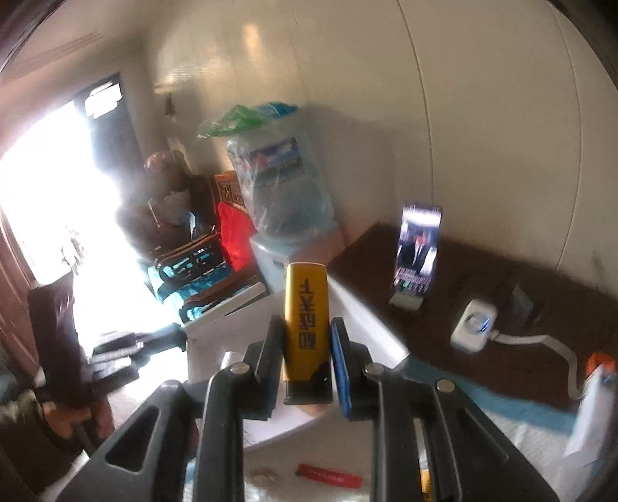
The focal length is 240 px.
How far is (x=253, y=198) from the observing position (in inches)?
27.32

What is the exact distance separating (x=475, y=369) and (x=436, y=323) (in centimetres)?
11.0

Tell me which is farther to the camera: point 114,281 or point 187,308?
point 114,281

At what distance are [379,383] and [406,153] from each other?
61.7cm

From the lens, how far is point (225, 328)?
43.1 cm

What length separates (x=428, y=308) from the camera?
0.380m

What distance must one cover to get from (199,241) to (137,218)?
129.2cm

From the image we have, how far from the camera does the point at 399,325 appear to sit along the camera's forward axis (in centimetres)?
37.0

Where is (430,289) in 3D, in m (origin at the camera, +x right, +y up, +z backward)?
(0.240, -0.056, -0.416)

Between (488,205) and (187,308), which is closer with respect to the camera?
(488,205)

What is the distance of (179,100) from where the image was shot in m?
1.338

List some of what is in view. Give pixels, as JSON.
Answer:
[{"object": "red lighter", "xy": [328, 479]}]

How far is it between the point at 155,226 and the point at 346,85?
2.369 metres

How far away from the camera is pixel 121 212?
6.243 ft

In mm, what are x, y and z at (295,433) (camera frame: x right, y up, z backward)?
(-15, -226, -252)

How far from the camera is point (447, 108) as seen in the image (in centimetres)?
38.9

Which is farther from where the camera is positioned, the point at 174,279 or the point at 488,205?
the point at 174,279

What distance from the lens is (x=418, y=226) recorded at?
1.243 ft
